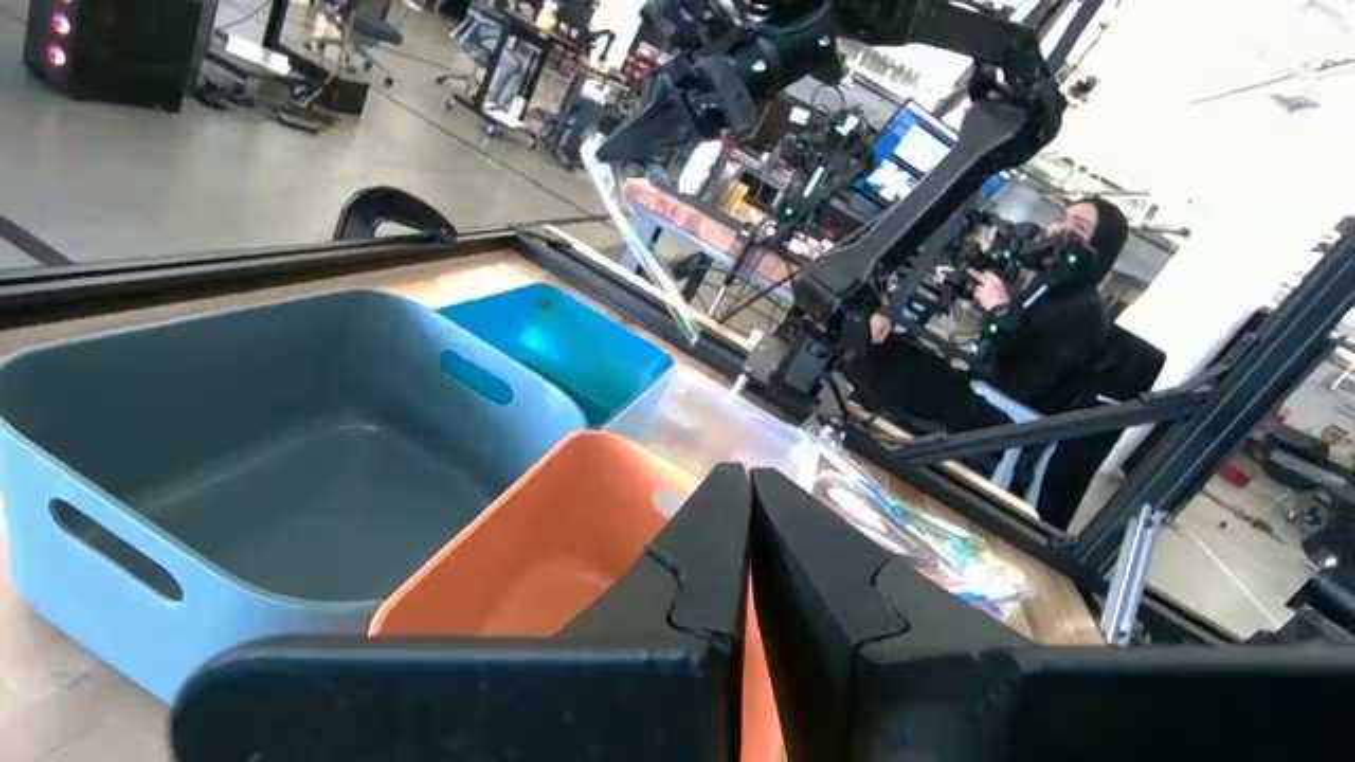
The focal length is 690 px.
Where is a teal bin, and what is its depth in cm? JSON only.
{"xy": [604, 367], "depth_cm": 55.6}
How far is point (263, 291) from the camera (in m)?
0.469
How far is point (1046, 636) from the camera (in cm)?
58.9
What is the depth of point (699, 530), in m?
0.080
